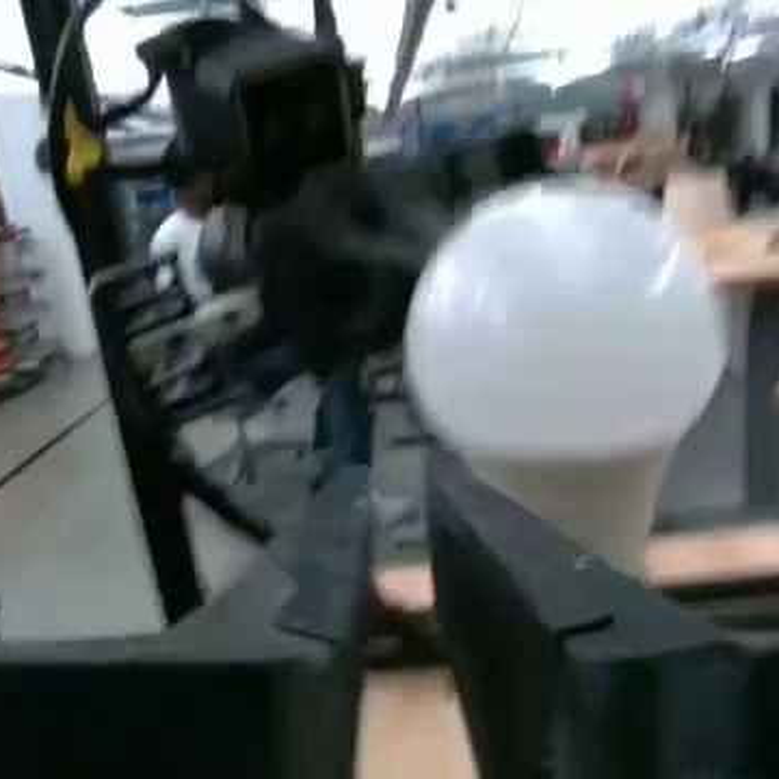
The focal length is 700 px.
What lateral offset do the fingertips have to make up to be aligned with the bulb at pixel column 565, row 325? 2.8 cm to the right
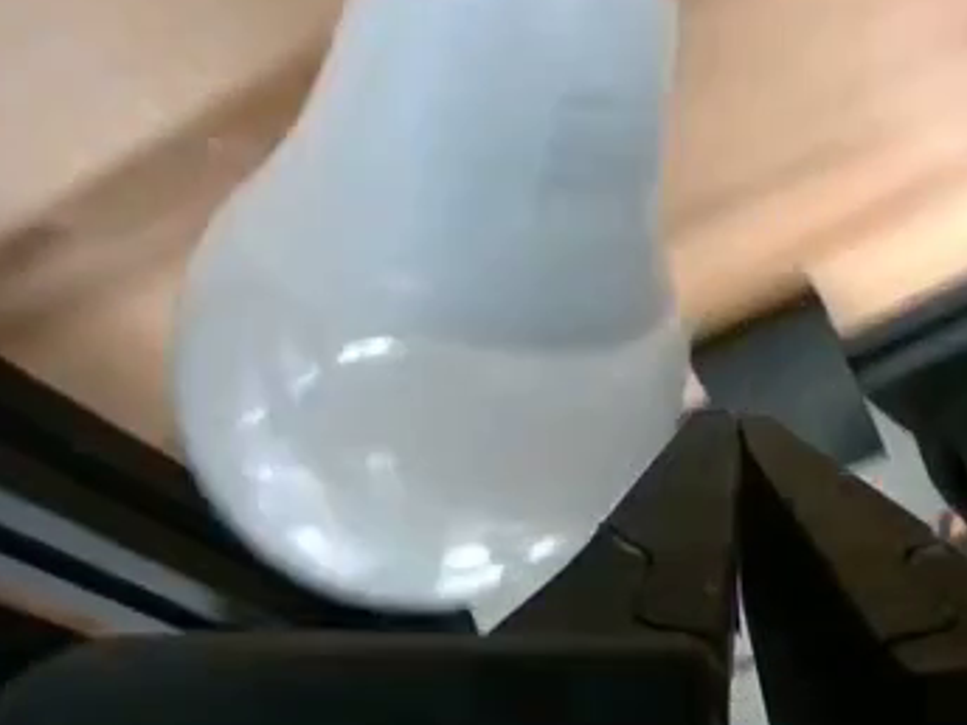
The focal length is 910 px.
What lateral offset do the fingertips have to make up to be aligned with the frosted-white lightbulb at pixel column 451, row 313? 3.1 cm to the left
